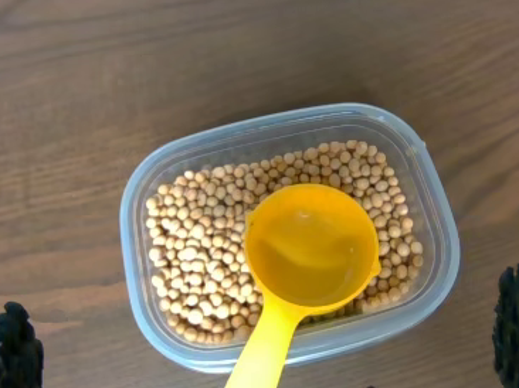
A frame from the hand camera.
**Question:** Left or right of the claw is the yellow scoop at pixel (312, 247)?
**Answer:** Looks like right.

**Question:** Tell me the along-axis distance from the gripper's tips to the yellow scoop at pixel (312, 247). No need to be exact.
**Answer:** Still 125 millimeters.

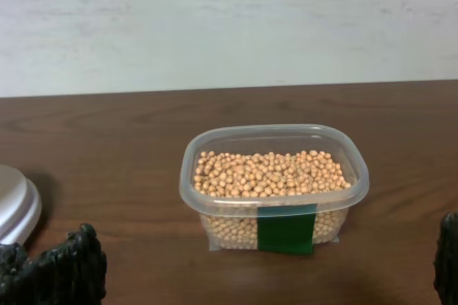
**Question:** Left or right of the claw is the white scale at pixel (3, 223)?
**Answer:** Looks like left.

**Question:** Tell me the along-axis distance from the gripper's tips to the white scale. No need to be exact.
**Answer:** Still 153 millimeters.

